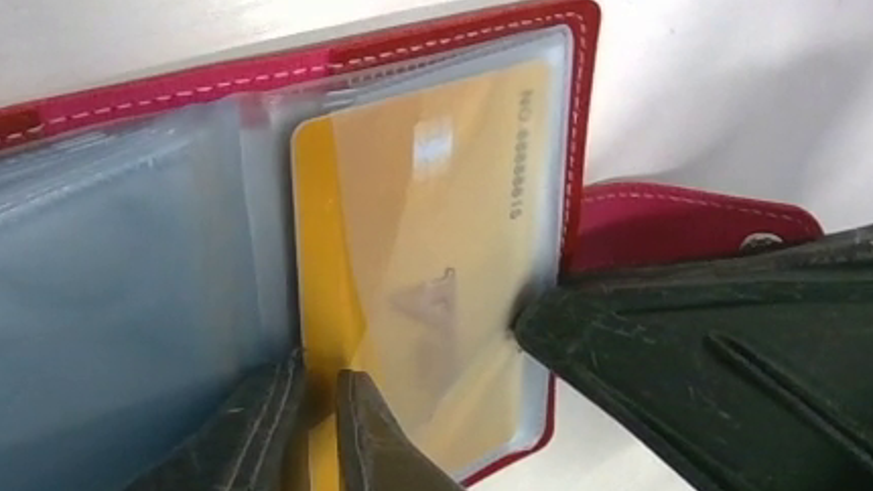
Operator: How far in front of the tool tip does the gold-yellow card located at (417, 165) sit along the gripper's pointing direction, ignoring sideways offset?
Robot: 1.1 inches
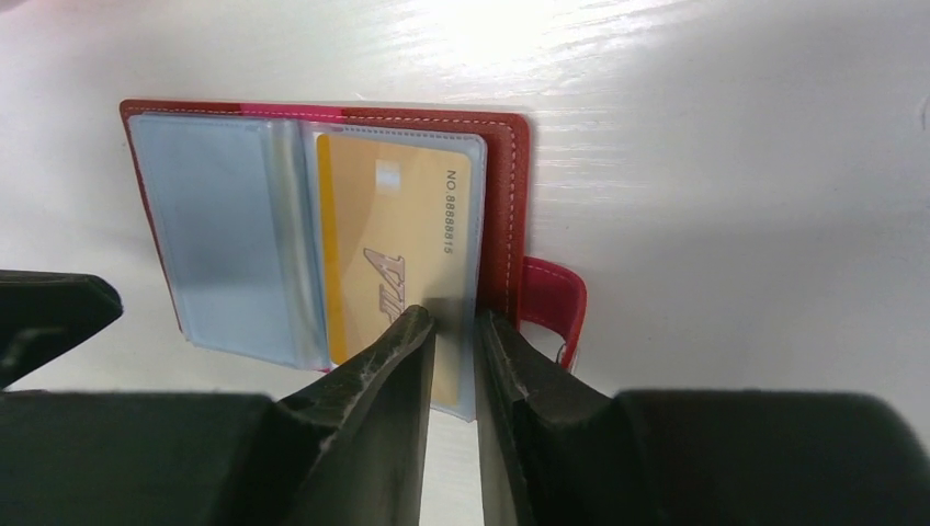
Operator: How far in front of the tool tip does the gold credit card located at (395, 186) sit along the gripper's pointing direction, ignoring sideways offset?
Robot: 1.1 inches
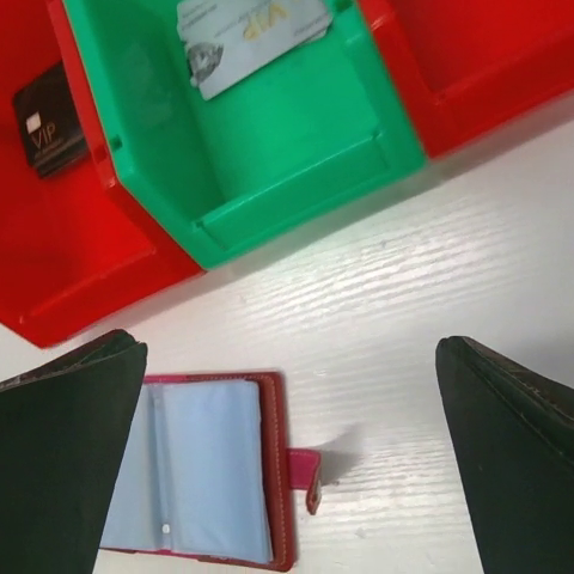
Operator: How far in front of the tool tip does the dark card sit along the gripper's pointing direction, ignoring sideways offset?
Robot: 8.4 inches
